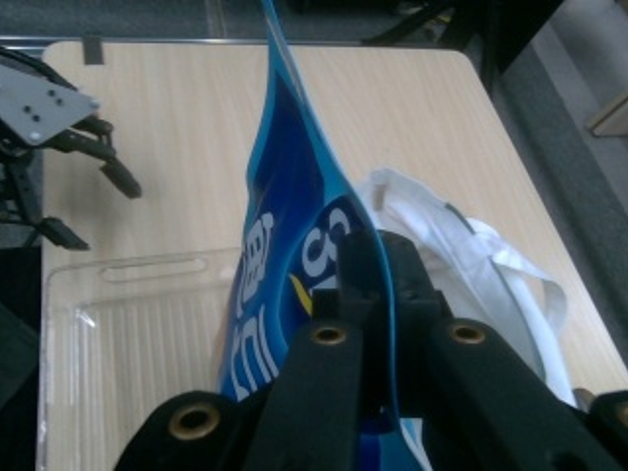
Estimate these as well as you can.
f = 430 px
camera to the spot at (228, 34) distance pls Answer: Approximately 1480 millimetres
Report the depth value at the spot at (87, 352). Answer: Approximately 381 millimetres
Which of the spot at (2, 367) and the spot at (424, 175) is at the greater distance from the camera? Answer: The spot at (424, 175)
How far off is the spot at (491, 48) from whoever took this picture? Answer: Approximately 1444 millimetres
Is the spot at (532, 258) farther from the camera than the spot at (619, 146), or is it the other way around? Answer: The spot at (619, 146)
